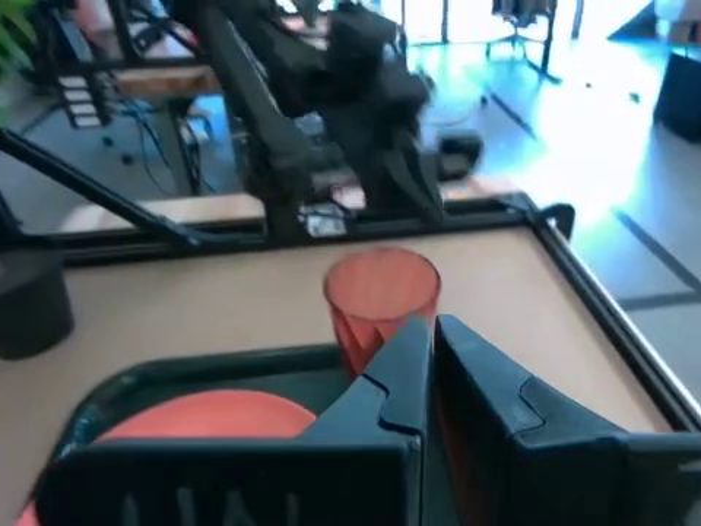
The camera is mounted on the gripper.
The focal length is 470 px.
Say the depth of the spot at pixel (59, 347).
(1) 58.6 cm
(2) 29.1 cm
(1)
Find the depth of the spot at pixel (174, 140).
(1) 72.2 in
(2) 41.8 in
(1)
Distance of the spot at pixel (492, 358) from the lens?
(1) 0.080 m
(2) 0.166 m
(1)
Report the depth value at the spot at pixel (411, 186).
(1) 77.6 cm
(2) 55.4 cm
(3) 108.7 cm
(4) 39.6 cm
(4)
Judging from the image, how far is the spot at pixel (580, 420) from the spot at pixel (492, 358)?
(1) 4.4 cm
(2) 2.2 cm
(2)
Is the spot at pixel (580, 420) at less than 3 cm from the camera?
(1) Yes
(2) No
(2)
